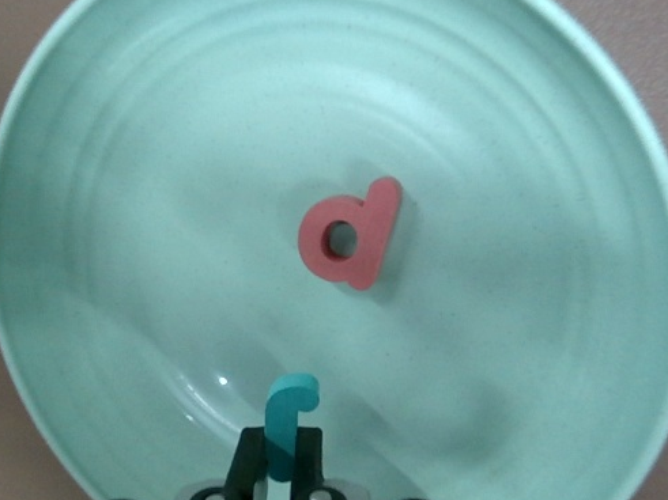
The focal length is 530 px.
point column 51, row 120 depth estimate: 15.0 centimeters
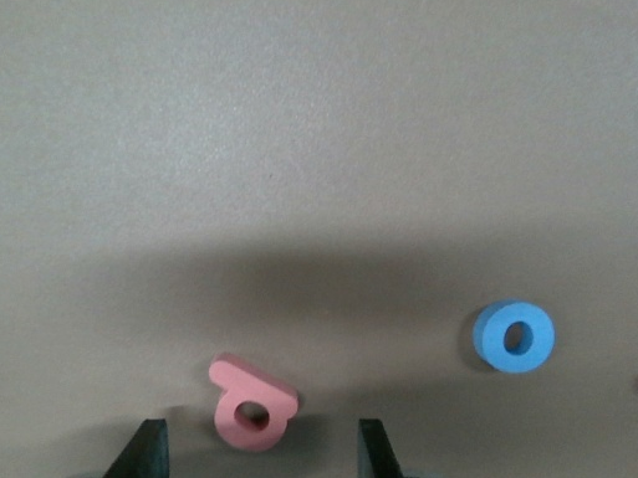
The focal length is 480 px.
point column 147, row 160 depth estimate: 15.2 centimeters
